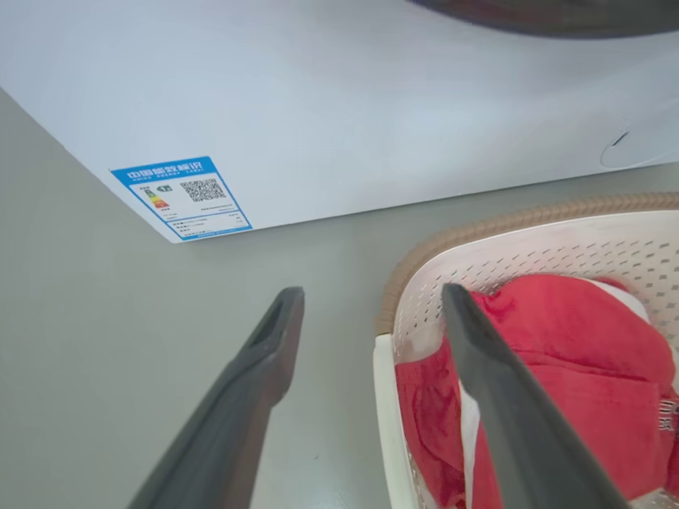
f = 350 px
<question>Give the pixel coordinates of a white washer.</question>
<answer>353,107</answer>
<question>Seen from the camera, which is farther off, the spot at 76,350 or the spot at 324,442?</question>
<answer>The spot at 76,350.</answer>
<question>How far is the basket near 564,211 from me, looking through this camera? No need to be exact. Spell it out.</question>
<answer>One hundred ninety-five millimetres.</answer>
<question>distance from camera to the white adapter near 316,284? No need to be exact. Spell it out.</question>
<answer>White adapter not found.</answer>
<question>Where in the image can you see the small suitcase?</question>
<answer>Can't see any small suitcase.</answer>
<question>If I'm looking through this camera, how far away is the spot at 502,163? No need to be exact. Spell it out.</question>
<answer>Two hundred eighty-eight millimetres.</answer>
